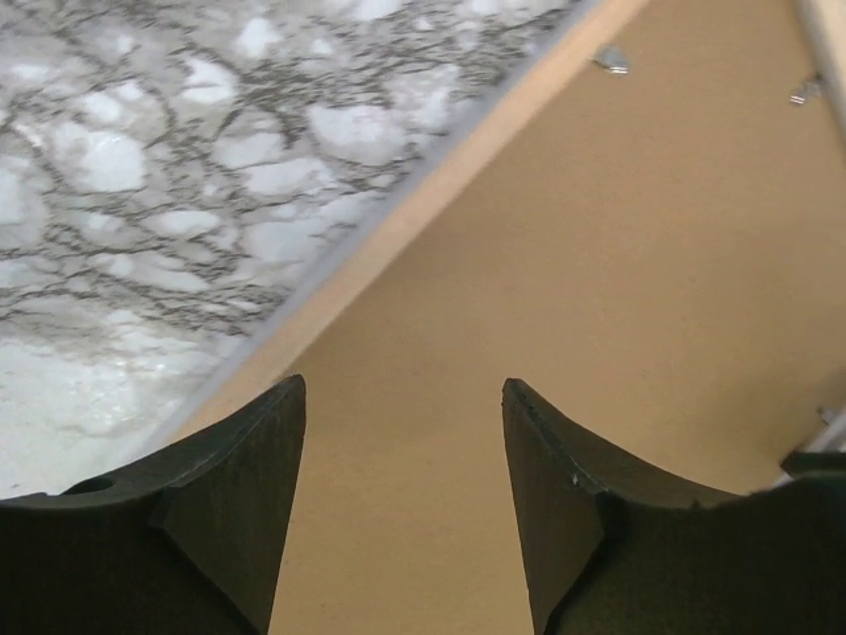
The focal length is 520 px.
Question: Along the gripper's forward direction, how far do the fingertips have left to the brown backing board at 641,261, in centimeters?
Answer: around 11.1 cm

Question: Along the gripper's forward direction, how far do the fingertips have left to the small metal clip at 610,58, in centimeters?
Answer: around 15.6 cm

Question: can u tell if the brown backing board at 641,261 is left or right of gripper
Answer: right

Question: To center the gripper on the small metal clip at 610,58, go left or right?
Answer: right

